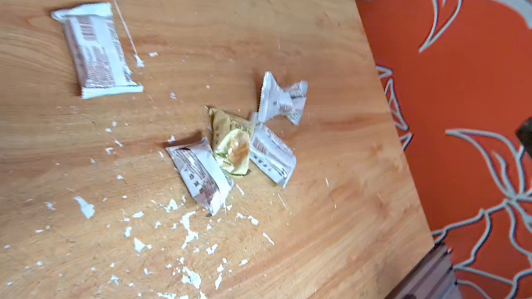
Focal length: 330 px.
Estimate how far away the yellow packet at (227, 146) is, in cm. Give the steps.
Actual size ≈ 5.6 cm
Endpoints: (224, 170), (232, 114)
Size in the image = √((232 - 224)² + (170 - 114)²) = 57 px
Distance from the camera = focal length × actual size / size in the image = 330 × 5.6 / 57 = 32.4 cm
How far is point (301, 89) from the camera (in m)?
0.431
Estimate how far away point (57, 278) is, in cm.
23.3
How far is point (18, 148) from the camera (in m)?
0.237
